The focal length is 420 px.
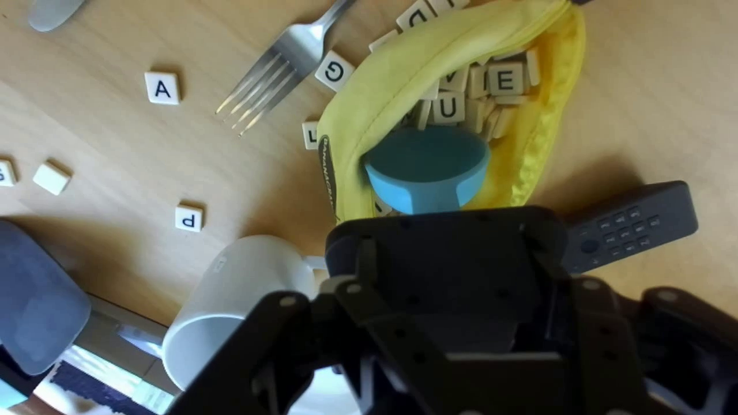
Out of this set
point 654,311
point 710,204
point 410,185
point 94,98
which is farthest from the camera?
point 710,204

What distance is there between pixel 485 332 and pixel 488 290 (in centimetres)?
1.4

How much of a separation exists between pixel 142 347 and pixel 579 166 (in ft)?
1.190

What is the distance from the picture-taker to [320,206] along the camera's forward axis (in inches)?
12.18

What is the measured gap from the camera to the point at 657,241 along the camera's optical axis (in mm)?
286

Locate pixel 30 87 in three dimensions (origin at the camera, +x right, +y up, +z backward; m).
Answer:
(-0.217, 0.078, -0.269)

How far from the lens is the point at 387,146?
0.779ft

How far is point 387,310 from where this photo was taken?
10.9 cm

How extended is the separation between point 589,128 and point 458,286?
0.640ft

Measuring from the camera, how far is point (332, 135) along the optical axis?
23.1cm

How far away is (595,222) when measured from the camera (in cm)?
28.1

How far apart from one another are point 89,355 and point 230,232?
14.4 centimetres

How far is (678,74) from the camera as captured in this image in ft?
0.854

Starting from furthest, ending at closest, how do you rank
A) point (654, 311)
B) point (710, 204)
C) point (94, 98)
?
1. point (710, 204)
2. point (94, 98)
3. point (654, 311)

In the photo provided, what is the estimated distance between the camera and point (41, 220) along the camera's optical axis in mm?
317

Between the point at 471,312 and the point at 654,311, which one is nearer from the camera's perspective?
the point at 654,311

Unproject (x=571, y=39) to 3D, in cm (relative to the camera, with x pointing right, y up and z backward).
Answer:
(10.4, 8.9, -22.0)

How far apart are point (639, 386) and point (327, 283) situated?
85 millimetres

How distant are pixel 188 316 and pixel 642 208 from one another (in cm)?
28.5

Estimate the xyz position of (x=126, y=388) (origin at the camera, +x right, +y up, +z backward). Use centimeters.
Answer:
(-19.3, -14.0, -33.2)

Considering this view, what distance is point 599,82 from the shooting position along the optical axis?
0.866ft

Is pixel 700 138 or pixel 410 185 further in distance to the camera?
pixel 700 138

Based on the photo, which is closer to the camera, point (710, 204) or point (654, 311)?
point (654, 311)
